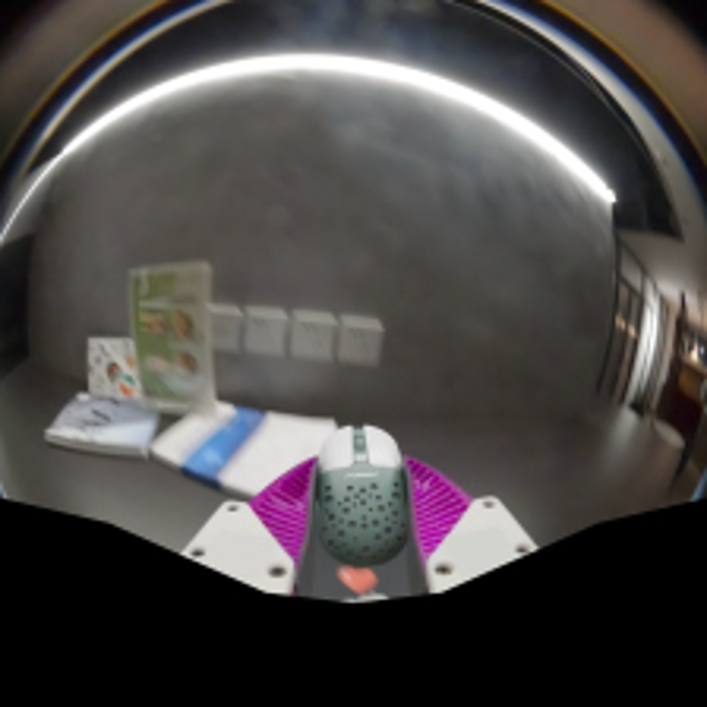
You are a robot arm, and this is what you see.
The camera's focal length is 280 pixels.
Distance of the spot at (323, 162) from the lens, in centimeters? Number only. 49.5
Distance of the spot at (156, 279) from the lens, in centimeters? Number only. 44.1
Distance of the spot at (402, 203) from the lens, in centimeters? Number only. 54.1
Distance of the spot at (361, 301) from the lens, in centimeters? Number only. 58.8
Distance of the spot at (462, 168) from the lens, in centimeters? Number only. 52.6
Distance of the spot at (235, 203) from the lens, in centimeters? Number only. 49.6
